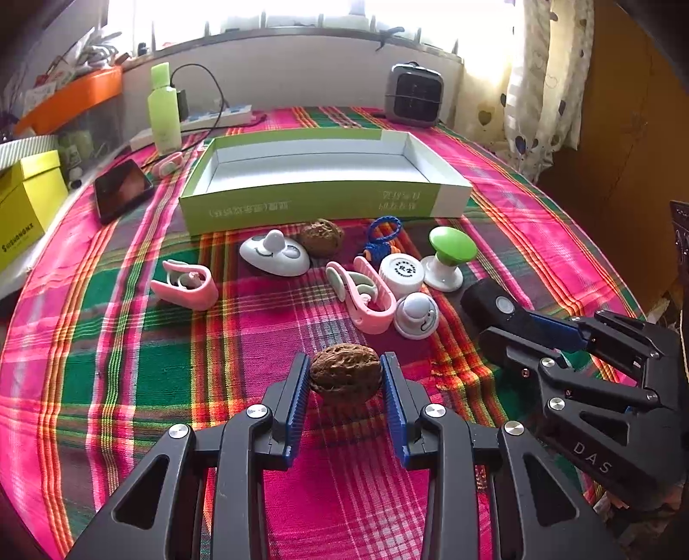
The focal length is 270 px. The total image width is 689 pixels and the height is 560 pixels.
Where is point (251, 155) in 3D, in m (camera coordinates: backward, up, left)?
(-0.266, 0.160, 0.108)

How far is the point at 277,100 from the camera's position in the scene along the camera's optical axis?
520 mm

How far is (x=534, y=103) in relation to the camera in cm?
41.3

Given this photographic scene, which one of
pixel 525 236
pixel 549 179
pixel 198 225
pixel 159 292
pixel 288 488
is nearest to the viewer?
pixel 288 488

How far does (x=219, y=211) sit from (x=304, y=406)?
5.77 inches

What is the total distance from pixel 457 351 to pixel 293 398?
98 millimetres

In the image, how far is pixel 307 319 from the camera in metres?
0.145

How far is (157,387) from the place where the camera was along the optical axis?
10.8 centimetres

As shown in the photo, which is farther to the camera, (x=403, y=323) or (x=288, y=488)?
(x=403, y=323)

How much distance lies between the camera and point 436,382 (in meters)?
0.126

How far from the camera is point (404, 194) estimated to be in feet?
0.638

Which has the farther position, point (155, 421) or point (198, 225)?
point (198, 225)

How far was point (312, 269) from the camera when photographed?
0.558ft

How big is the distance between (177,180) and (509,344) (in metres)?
0.343

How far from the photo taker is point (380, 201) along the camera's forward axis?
0.645 feet

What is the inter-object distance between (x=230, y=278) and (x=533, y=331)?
0.623 ft

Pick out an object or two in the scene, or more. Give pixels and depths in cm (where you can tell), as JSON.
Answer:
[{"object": "green bottle", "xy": [165, 110], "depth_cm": 25.3}, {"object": "phone", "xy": [123, 190]}, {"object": "brown walnut", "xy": [346, 378], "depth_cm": 10.1}, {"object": "small heater", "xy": [414, 95], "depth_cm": 39.8}, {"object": "green-topped knob", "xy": [452, 246], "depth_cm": 15.2}]

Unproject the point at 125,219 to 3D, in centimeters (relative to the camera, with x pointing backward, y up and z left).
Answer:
(-19.4, 7.4, 22.2)
